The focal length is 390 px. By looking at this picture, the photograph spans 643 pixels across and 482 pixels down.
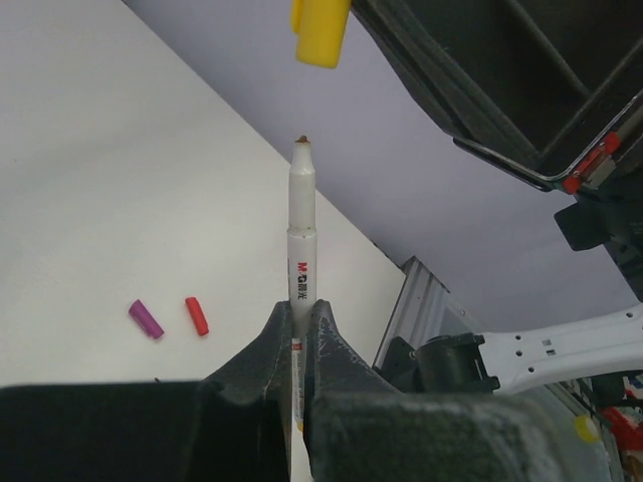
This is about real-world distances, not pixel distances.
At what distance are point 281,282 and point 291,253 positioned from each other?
1.291 feet

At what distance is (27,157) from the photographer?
0.396m

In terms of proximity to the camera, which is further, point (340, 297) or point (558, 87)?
point (340, 297)

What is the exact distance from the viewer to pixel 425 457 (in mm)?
32

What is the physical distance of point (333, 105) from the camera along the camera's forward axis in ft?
2.090

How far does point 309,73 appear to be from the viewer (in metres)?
0.624

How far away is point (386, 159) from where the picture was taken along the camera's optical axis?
65.0cm

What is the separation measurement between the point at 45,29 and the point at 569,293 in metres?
0.868

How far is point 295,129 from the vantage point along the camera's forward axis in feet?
2.238

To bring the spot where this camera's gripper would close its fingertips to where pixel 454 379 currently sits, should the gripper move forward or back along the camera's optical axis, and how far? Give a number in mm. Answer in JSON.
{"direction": "forward", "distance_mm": 258}

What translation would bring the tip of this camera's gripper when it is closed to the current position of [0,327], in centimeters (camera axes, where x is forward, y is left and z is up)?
(16.0, 25.2, -4.2)

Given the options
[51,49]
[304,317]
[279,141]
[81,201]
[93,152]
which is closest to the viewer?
[304,317]

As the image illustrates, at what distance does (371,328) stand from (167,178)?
0.347 metres

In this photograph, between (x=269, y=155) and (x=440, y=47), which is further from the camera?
(x=269, y=155)

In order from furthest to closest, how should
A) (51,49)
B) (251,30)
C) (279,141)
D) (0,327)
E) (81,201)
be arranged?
(279,141) → (251,30) → (51,49) → (81,201) → (0,327)

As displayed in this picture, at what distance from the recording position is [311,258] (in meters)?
0.129

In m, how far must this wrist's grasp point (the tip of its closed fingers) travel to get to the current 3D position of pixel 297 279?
0.021

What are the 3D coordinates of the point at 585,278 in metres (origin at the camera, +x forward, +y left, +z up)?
(0.632, -0.422, -0.056)

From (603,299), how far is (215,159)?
2.159 ft

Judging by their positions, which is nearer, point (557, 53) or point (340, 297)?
point (557, 53)

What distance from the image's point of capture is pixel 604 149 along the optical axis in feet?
0.361

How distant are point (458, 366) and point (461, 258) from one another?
31.9 cm

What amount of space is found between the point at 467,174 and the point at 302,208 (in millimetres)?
554

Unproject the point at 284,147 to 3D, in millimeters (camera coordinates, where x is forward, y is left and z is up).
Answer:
(706, 75, 176)

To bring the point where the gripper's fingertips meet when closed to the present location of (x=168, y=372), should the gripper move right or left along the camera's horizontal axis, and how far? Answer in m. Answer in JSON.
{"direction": "left", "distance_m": 0.142}

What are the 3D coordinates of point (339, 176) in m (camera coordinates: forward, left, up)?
(0.698, -0.022, 0.121)

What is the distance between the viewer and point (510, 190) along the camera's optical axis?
0.602 m
